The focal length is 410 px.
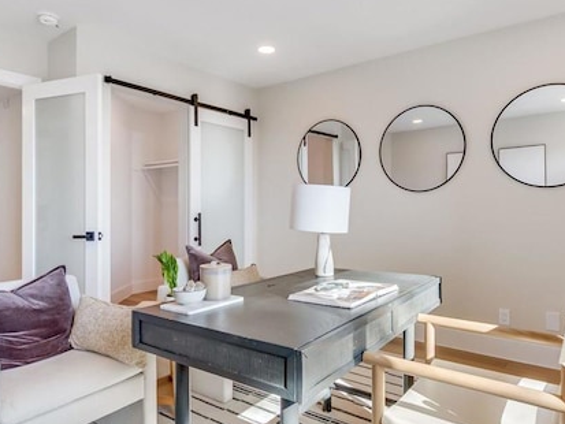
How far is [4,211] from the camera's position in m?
3.96

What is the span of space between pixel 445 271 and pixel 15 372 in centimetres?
293

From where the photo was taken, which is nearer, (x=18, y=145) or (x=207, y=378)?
(x=207, y=378)

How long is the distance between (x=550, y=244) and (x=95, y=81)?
3.47 metres

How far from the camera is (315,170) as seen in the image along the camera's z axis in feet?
13.6

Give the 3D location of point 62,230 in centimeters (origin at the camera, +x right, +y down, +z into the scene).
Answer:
(-169, 14, 315)

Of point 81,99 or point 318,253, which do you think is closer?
point 318,253

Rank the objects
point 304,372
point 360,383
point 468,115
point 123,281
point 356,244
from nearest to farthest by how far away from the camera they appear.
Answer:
1. point 304,372
2. point 360,383
3. point 468,115
4. point 356,244
5. point 123,281

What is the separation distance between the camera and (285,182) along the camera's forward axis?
4.35 metres

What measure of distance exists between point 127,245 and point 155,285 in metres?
0.75

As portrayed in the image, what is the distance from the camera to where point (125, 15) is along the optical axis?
9.55 feet

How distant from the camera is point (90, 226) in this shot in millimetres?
3023

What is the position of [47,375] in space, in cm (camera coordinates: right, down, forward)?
(-96, 67, 167)

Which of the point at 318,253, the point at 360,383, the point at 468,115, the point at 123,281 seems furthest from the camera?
the point at 123,281

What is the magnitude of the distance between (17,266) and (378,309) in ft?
12.4

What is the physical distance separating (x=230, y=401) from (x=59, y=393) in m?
1.03

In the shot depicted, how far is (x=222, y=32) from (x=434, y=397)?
287cm

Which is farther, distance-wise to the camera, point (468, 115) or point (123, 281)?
point (123, 281)

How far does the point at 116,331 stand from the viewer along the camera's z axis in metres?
1.88

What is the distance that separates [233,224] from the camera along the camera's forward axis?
14.2 feet

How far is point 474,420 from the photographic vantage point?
1.29 metres

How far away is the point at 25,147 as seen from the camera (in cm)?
322

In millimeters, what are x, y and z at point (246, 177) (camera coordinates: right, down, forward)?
(-382, -376, 4433)
